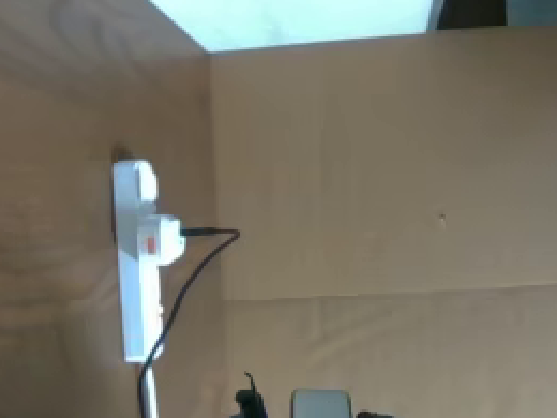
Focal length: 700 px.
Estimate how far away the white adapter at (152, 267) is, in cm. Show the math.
Physical size: about 18.7 cm
Edge pixels: (145, 162), (157, 337)
Size in the image = sqrt((157 - 145)^2 + (337 - 162)^2) = 175 px
Depth = focal length * physical size / size in the image = 700 * 18.7 / 175 = 74.8 cm
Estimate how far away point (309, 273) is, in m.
1.14
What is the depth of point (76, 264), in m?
0.62
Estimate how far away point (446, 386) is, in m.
1.11
